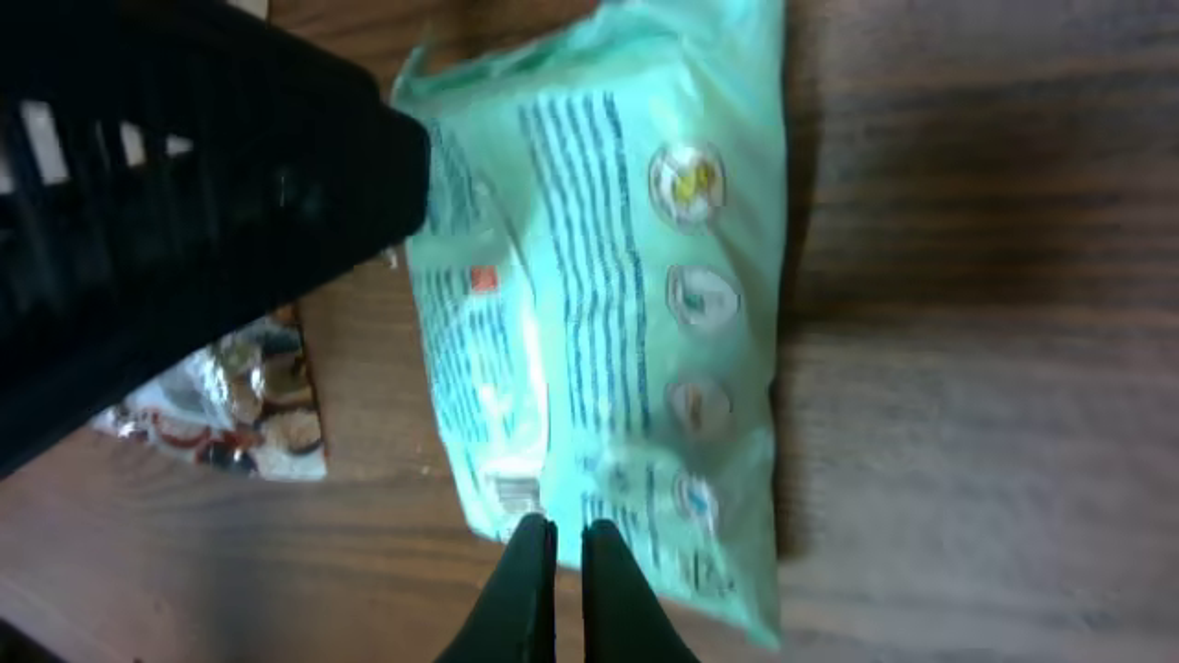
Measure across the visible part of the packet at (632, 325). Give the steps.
Physical size ≈ 7.2 cm
Edges: (419, 325), (776, 325)
Apparent size = 776 - 419 = 357 px
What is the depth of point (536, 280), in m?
0.11
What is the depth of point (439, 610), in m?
0.21
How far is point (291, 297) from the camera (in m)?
0.08
